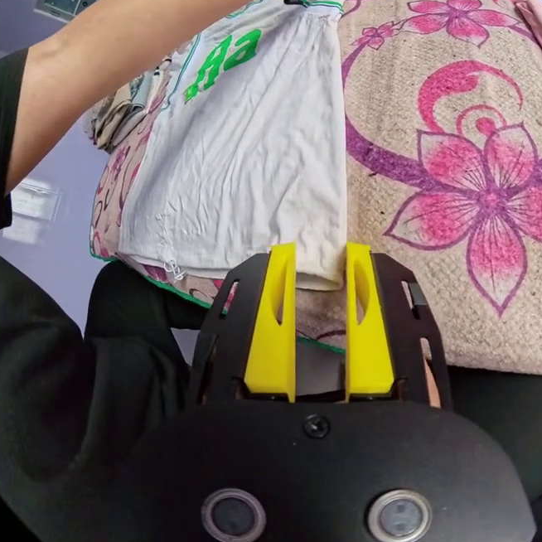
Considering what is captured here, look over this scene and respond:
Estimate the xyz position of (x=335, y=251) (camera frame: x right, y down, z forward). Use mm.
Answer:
(46, -14, 163)

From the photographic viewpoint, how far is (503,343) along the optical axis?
0.09 m

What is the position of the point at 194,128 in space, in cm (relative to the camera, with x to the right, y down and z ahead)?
(-13.6, -22.6, 33.3)

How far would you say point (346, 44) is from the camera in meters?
0.17

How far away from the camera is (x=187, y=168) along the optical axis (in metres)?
0.32

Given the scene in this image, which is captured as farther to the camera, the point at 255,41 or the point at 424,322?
the point at 255,41

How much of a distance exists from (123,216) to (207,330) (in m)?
0.52

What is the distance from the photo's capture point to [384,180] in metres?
0.14

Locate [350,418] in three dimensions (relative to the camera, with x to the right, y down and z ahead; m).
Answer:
(0.017, 0.035, 0.047)

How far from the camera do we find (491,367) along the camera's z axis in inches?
3.75

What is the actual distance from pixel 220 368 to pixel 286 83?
0.929 ft

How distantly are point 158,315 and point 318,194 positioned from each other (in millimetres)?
495

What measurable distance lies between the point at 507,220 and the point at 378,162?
0.324 feet

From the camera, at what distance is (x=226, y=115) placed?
0.28 metres

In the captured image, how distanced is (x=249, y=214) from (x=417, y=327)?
18.8 cm

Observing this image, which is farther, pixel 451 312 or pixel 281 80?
pixel 281 80

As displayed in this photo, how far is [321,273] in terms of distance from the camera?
6.56 inches

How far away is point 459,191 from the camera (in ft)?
0.35

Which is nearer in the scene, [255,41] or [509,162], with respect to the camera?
[509,162]

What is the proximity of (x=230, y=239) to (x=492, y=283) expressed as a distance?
229 millimetres

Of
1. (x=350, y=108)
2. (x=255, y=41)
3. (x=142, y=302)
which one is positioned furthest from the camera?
(x=142, y=302)

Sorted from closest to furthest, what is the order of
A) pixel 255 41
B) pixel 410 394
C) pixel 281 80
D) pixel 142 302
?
pixel 410 394 < pixel 281 80 < pixel 255 41 < pixel 142 302

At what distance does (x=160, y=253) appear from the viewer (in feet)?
1.15
